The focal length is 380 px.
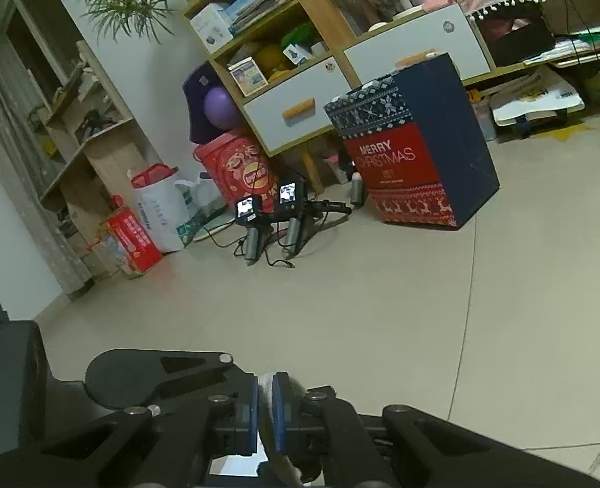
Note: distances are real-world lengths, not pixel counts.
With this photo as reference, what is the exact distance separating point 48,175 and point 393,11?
2482mm

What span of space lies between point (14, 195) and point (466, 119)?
2.614 metres

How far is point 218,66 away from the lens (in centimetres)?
118.4

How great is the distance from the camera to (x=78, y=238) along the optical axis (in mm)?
2212

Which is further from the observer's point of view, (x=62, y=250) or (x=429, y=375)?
(x=62, y=250)

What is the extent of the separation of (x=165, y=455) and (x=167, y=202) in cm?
174.8

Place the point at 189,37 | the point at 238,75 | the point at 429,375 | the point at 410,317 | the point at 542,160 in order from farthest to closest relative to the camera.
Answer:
the point at 189,37 > the point at 238,75 > the point at 542,160 > the point at 410,317 > the point at 429,375

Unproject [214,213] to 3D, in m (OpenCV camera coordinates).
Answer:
(-0.425, -0.155, 1.878)

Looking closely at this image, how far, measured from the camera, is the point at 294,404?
0.314 ft

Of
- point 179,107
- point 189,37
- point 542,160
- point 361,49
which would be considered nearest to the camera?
point 542,160

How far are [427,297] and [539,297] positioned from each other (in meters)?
0.179

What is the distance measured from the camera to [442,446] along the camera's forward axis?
0.232 feet

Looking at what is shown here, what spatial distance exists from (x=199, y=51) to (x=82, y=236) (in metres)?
1.460

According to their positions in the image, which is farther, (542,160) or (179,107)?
(179,107)

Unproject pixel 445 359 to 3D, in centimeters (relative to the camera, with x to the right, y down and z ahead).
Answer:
(18.2, 13.7, 43.0)

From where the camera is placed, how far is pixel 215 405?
0.088m

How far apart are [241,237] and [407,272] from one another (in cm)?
84.4

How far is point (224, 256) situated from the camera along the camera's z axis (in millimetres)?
1272

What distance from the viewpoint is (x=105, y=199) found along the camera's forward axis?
225.2 cm

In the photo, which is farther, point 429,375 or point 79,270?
point 79,270

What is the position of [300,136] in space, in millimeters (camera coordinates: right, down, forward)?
(5, -352, 1221)

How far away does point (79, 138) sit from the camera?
219.2 cm

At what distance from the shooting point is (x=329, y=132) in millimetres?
1184
